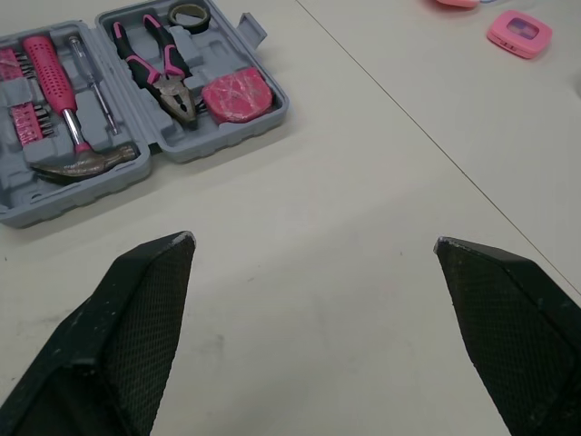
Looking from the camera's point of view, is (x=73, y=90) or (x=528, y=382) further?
(x=73, y=90)

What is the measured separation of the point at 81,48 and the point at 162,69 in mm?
81

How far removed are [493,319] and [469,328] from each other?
0.036ft

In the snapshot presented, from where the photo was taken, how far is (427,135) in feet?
1.113

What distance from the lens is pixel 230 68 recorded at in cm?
34.1

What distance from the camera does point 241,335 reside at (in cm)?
23.7

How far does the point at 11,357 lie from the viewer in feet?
0.732

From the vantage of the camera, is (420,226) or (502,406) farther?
(420,226)

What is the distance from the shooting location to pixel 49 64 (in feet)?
1.048

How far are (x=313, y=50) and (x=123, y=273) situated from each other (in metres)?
0.369

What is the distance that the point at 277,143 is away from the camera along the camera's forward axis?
1.033ft

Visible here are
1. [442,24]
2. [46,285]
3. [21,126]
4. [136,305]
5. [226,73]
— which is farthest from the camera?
[442,24]

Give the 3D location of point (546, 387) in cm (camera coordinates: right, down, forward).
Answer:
(4.4, 2.9, 6.2)

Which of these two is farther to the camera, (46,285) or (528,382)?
(46,285)

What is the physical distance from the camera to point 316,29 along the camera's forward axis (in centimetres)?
39.6

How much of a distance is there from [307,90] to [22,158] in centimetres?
25.3

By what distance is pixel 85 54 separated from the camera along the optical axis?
33.2 cm

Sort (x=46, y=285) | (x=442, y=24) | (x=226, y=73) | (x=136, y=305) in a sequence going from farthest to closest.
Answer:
(x=442, y=24), (x=226, y=73), (x=46, y=285), (x=136, y=305)

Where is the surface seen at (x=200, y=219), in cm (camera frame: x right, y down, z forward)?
(-7.2, -0.1, 27.6)

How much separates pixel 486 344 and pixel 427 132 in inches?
11.67

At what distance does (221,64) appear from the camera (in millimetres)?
345

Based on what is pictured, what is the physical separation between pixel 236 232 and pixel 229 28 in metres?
0.224

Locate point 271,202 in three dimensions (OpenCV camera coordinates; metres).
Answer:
(-0.017, -0.015, 0.288)
